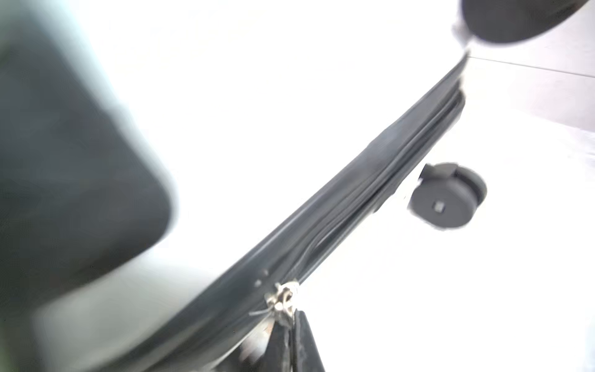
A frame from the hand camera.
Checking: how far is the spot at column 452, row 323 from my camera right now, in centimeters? 17.5 centimeters
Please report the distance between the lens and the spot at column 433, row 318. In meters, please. 0.179 meters
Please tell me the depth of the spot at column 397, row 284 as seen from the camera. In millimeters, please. 199 millimeters
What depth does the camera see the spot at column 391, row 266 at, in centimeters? 21.1 centimeters
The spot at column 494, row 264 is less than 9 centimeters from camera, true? nope
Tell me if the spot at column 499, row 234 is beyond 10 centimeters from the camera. yep
